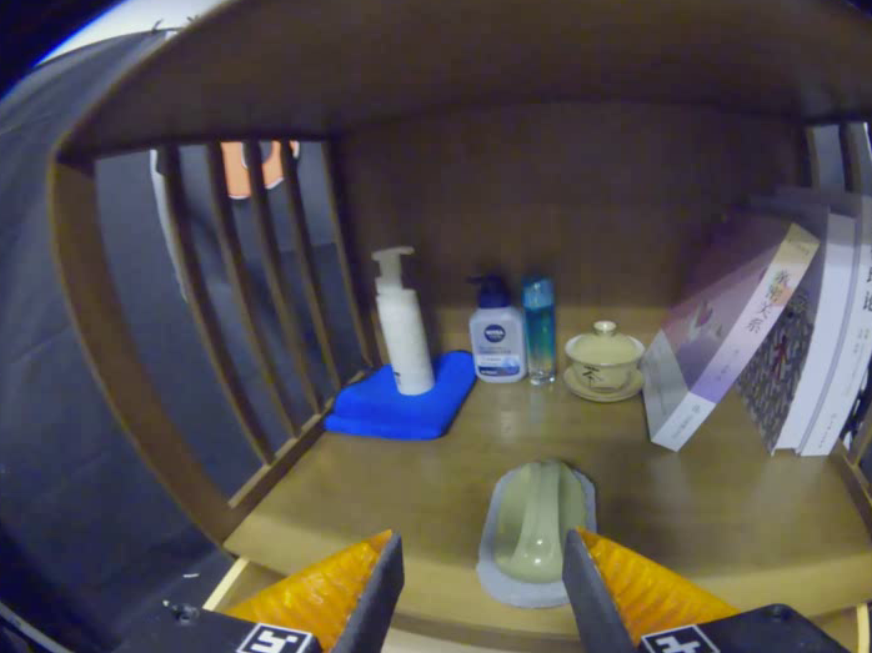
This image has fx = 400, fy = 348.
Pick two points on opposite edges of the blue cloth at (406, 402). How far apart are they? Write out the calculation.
Actual span ≈ 16.3 cm
Opposite edges: (325, 420), (469, 389)
Apparent span = √((469 − 325)² + (420 − 389)²) = 147 px
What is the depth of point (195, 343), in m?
0.814
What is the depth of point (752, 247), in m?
0.252
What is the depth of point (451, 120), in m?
0.341
